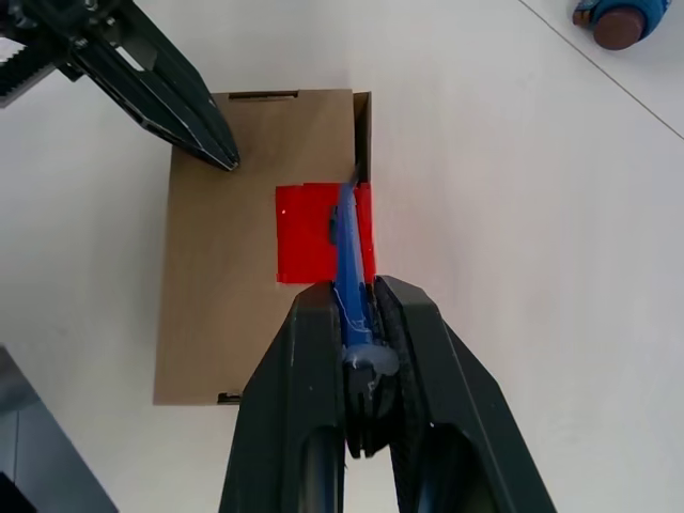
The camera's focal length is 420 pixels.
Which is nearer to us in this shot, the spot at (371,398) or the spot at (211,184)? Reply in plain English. That would be the spot at (371,398).
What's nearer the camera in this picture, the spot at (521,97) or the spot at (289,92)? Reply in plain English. The spot at (289,92) is closest.
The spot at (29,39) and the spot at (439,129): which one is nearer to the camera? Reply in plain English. The spot at (29,39), it seems.
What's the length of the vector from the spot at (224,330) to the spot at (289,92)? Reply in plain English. About 0.118 meters, straight-line.
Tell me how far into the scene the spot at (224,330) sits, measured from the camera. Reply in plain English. Maybe 0.182 meters.
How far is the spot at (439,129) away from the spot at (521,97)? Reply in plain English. It's about 0.059 meters.
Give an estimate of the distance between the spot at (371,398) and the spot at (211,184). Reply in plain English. It's about 0.154 meters.
